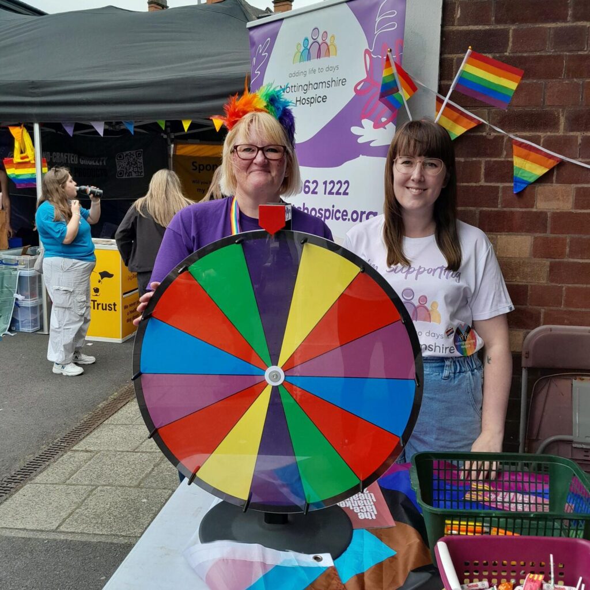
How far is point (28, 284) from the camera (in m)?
6.574
